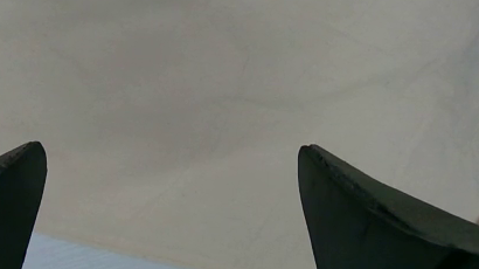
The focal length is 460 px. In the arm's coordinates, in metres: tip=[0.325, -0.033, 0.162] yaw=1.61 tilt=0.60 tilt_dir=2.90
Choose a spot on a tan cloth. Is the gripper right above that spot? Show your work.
Tan cloth: pixel (175, 0)
Going straight down, the gripper lands at: (140, 57)
Error right in the picture ≈ 0.022 m
Error up in the picture ≈ 0.035 m
Picture right, in the arm's axes = (cos(yaw), sin(yaw)) = (cos(1.61), sin(1.61)) = (-0.039, 0.999)
Picture up, in the arm's axes = (-sin(yaw), cos(yaw)) = (-0.999, -0.039)
Move = error right × picture right + error up × picture up = 0.022 × (-0.039, 0.999) + 0.035 × (-0.999, -0.039) = (-0.036, 0.021) m
Goal = tip + move = (0.325, -0.033) + (-0.036, 0.021) = (0.289, -0.012) m
Distance to move = √((-0.036)² + 0.021²) = 0.042 m
Lined up (within 0.02 m)? 0.042 ≥ 0.02, so no
